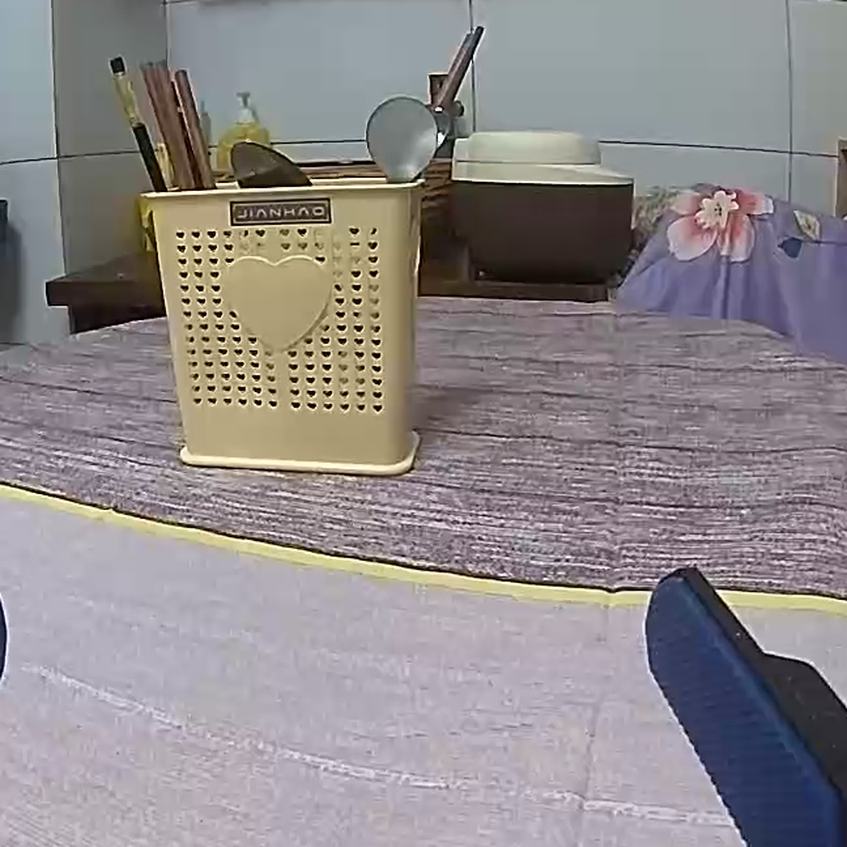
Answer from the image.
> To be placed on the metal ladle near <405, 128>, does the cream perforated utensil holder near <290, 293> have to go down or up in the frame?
Up.
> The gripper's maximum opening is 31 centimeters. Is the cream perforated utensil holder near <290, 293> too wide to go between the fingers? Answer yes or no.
No.
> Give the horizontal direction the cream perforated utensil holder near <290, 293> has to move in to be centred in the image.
Right.
